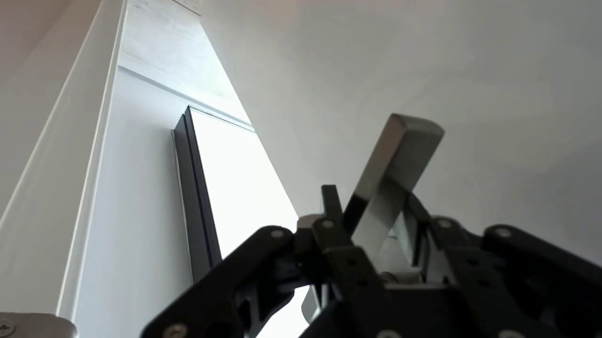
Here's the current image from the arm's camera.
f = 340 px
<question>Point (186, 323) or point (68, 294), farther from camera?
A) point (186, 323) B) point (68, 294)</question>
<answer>B)</answer>
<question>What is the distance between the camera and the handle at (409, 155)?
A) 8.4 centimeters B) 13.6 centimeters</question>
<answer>B)</answer>
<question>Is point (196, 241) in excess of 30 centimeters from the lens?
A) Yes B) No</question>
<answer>A)</answer>
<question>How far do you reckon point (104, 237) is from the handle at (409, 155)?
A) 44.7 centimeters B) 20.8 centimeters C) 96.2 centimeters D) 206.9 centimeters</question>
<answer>A)</answer>
